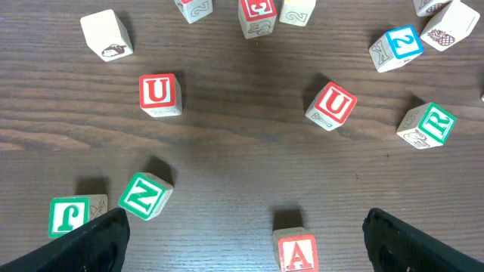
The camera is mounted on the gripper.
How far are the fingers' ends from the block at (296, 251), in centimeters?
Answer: It's 12.3 centimeters.
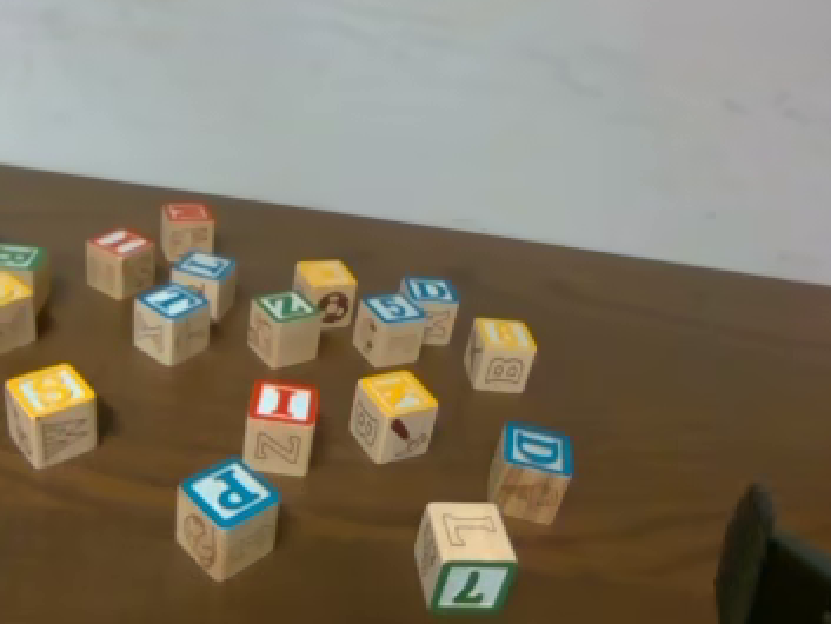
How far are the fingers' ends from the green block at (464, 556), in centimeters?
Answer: It's 20.3 centimeters.
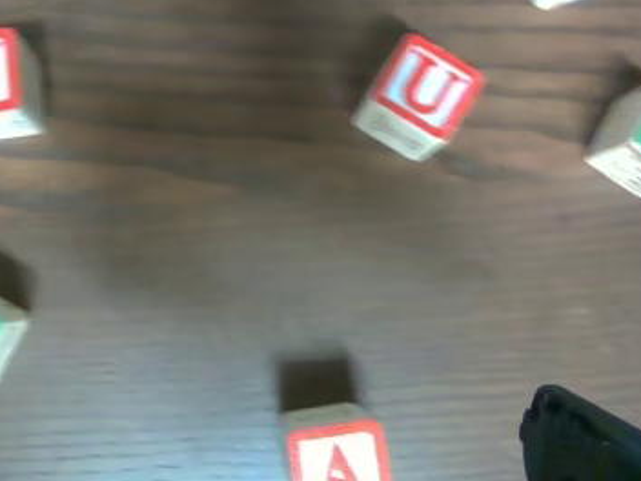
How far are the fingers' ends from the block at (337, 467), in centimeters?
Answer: It's 10.8 centimeters.
